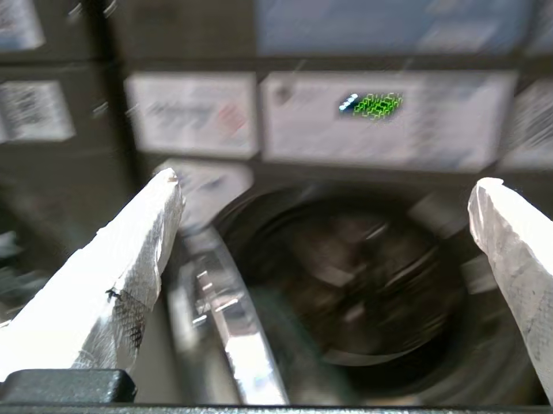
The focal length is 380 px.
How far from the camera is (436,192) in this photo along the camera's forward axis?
1.514ft

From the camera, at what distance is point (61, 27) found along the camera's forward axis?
1.530 ft

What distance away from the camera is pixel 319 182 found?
1.612ft

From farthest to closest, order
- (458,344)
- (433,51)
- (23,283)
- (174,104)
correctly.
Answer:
(23,283), (458,344), (174,104), (433,51)

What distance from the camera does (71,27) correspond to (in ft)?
1.52

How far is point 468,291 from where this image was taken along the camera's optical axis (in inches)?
21.61

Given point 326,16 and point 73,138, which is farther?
point 73,138

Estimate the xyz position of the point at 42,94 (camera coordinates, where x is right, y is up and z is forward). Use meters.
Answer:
(-0.317, 0.153, 0.522)

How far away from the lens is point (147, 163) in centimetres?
53.3

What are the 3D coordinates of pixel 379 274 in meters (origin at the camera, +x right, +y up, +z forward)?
(0.155, -0.103, 0.565)

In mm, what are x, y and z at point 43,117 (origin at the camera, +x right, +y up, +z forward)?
(-327, 126, 540)

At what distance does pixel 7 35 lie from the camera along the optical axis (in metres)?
0.49

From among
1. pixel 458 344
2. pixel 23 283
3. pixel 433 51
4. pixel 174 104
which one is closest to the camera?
pixel 433 51

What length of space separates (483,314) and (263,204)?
0.38m

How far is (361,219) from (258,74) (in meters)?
0.23

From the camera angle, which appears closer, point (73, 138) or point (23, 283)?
point (73, 138)

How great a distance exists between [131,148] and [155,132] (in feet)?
0.16

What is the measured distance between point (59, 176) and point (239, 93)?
0.34m

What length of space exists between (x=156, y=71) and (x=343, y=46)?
0.22 meters

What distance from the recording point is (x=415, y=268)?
54.7cm

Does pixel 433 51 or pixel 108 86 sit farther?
pixel 108 86

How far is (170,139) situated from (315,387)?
54.9 cm

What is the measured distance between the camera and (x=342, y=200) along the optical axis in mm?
505
